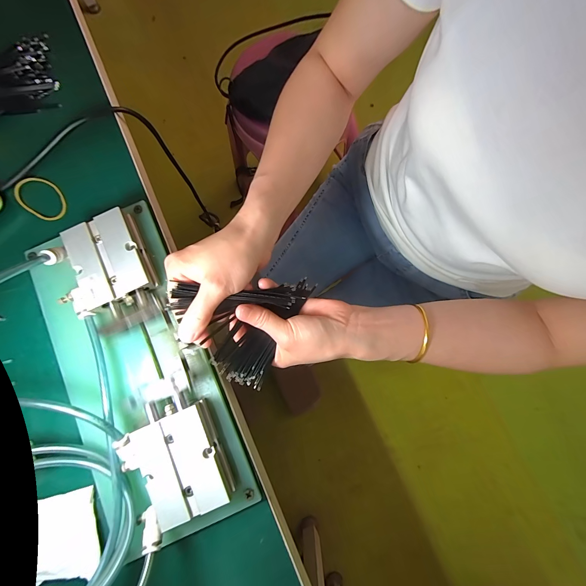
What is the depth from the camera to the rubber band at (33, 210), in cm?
26.6
